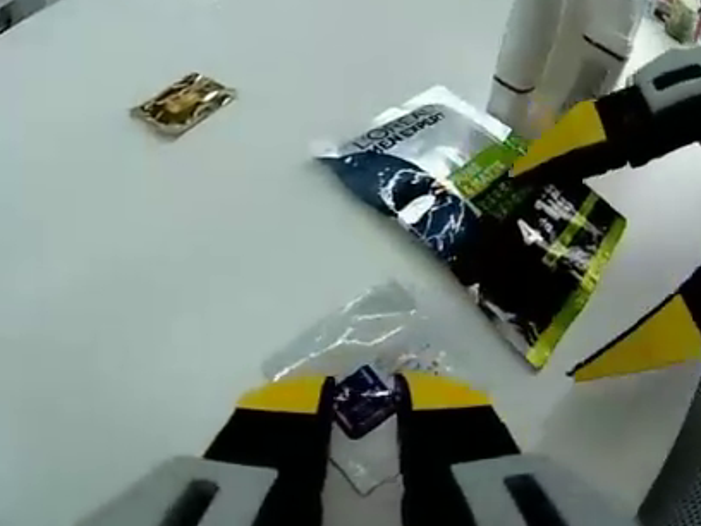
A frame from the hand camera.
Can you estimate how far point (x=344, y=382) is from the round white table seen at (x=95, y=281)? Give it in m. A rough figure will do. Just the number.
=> 0.13
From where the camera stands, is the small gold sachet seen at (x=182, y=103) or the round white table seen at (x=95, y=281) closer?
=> round white table
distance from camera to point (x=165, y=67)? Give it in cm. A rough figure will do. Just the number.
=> 25
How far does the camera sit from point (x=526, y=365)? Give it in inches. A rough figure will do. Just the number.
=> 5
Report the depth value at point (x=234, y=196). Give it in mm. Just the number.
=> 176
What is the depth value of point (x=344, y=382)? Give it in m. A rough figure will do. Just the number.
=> 0.13
